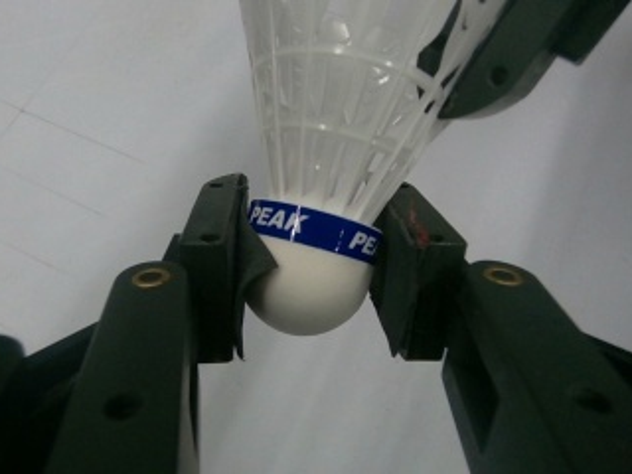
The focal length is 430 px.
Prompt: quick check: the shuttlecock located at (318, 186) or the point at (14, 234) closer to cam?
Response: the shuttlecock located at (318, 186)

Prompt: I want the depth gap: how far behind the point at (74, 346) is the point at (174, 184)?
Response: 12.9 cm

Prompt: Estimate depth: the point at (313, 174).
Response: 8.3 cm

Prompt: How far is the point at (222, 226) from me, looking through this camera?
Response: 8.1 cm

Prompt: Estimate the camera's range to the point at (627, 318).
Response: 17.8 cm

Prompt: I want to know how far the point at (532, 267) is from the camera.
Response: 18.3 cm

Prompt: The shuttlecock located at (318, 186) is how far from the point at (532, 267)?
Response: 13.5 cm

